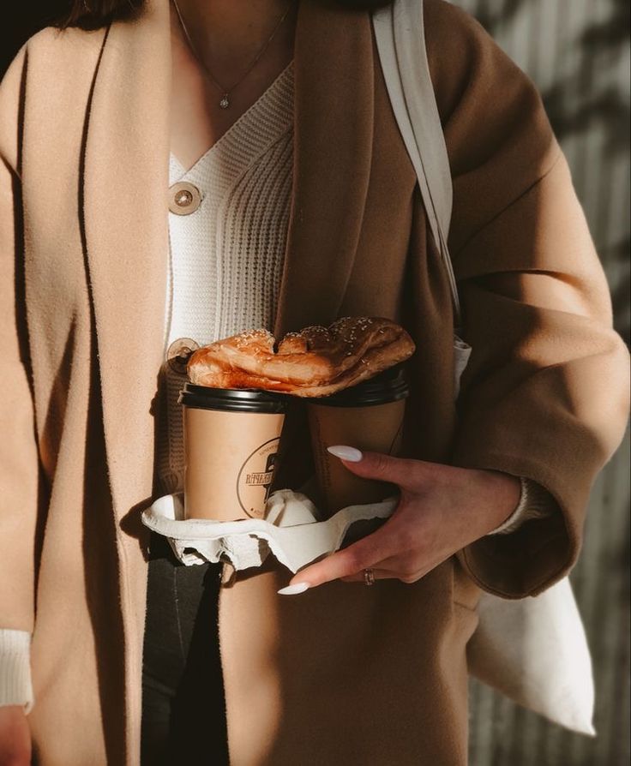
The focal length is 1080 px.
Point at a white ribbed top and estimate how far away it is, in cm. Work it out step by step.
Location: (229, 245)
Edge pixels: (160, 485), (291, 63)
Size in pixels = √((291 − 160)² + (485 − 63)²) = 442 px
Physical size ≈ 42.0 cm
Depth = focal length × physical size ÷ size in pixels = 1080 × 42.0 ÷ 442 = 102.6 cm
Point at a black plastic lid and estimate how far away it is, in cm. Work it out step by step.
Location: (232, 399)
Edge pixels: (179, 395), (286, 403)
Size in pixels = √((286 − 179)² + (403 − 395)²) = 107 px
Physical size ≈ 8.5 cm
Depth = focal length × physical size ÷ size in pixels = 1080 × 8.5 ÷ 107 = 85.8 cm
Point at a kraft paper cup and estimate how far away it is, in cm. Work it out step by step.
Location: (359, 431)
Edge pixels: (327, 515), (392, 368)
Size in pixels = √((392 − 327)² + (515 − 368)²) = 161 px
Physical size ≈ 13.3 cm
Depth = focal length × physical size ÷ size in pixels = 1080 × 13.3 ÷ 161 = 89.2 cm
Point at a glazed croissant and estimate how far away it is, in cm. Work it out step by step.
Location: (303, 358)
Edge pixels: (189, 370), (413, 344)
Size in pixels = √((413 − 189)² + (370 − 344)²) = 226 px
Physical size ≈ 18.0 cm
Depth = focal length × physical size ÷ size in pixels = 1080 × 18.0 ÷ 226 = 86.0 cm
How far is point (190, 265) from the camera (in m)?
1.03
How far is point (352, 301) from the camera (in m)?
1.00
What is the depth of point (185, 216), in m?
1.03
